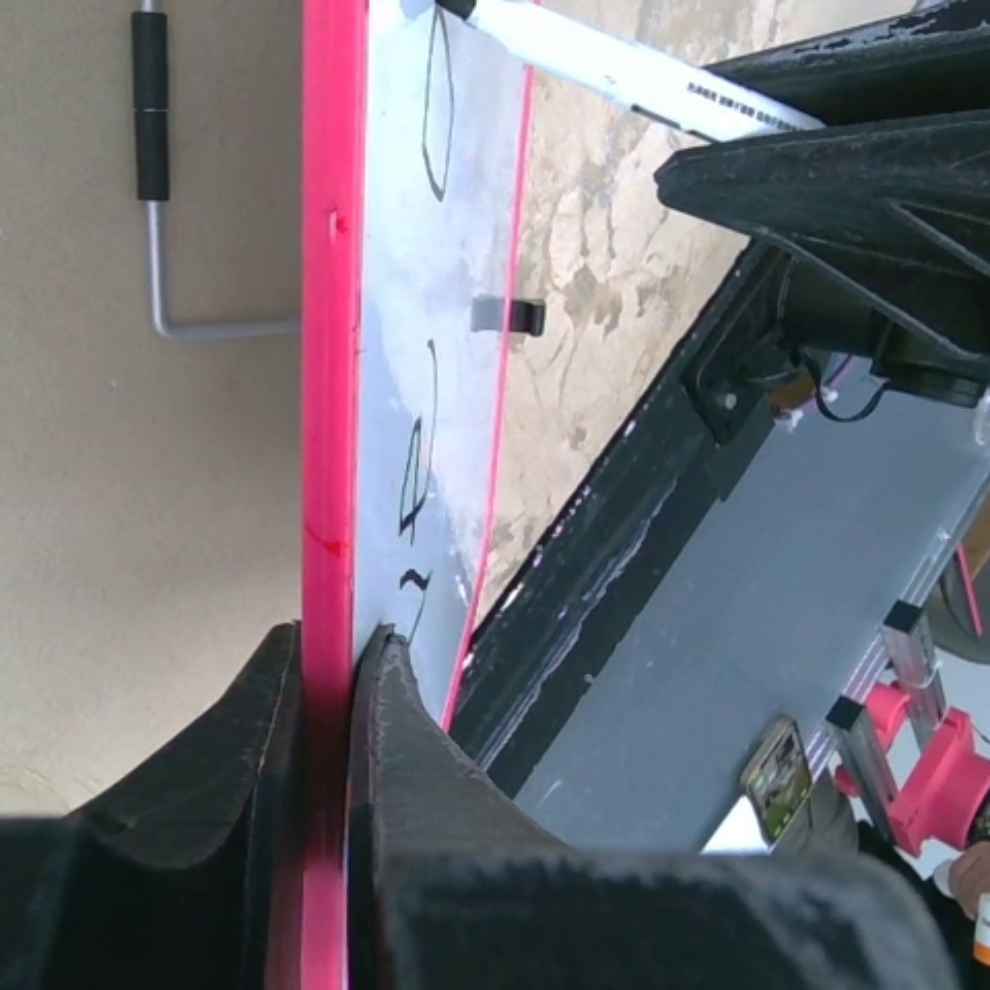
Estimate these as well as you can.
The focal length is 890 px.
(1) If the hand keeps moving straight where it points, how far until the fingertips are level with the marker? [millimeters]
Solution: About 68 mm.
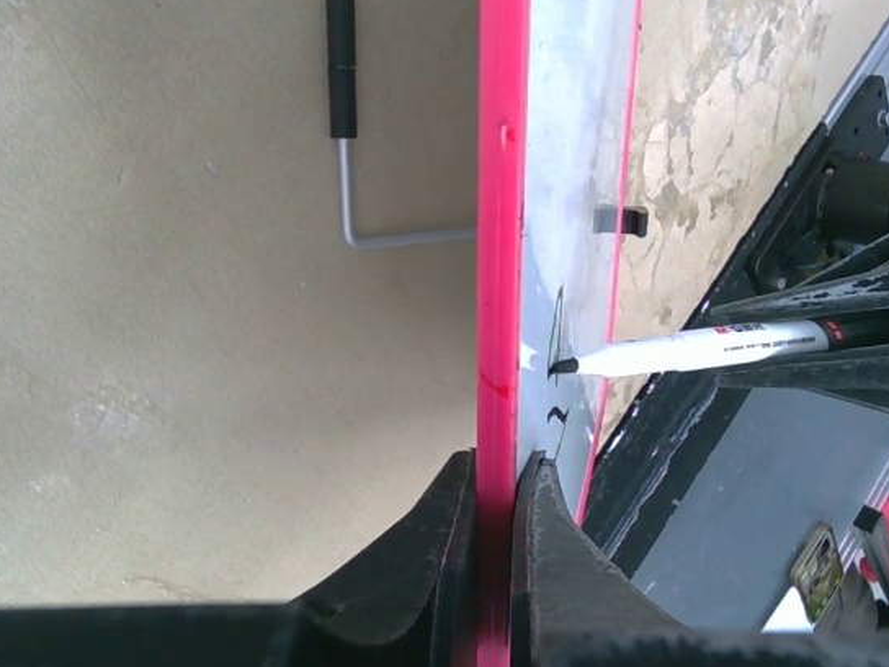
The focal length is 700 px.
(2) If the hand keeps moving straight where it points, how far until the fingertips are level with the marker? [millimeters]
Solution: About 36 mm.
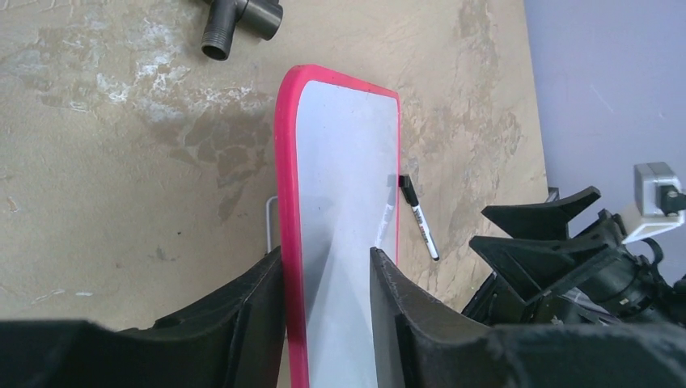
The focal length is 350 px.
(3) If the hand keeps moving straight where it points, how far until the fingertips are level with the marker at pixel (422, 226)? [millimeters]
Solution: About 199 mm.
